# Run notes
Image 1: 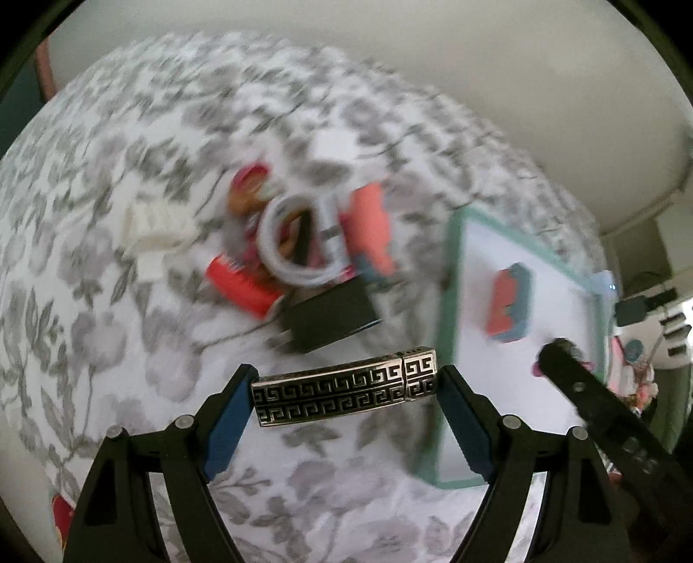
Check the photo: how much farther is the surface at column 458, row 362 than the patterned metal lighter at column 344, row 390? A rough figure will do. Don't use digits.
nine centimetres

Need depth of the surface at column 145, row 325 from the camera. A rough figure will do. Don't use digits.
fifteen centimetres

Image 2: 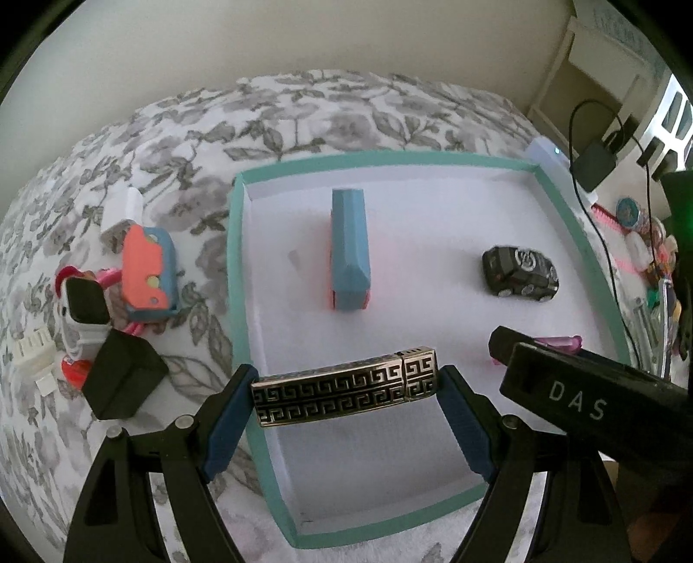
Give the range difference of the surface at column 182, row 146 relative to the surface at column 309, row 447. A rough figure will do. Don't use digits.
nine centimetres

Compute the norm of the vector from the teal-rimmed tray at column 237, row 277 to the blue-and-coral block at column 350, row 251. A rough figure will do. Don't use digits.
six centimetres

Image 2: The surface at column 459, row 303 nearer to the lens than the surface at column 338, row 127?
yes

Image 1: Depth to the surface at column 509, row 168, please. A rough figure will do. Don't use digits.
thirty-one centimetres

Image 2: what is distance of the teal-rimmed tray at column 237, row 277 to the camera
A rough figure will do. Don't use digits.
fourteen centimetres

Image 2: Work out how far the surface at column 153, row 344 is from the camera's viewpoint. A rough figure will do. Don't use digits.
fourteen centimetres

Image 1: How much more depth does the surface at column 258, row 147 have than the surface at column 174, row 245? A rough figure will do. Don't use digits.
four centimetres

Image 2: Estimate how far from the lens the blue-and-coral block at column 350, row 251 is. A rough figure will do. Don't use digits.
thirteen centimetres

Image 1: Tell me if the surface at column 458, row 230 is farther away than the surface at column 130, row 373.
yes

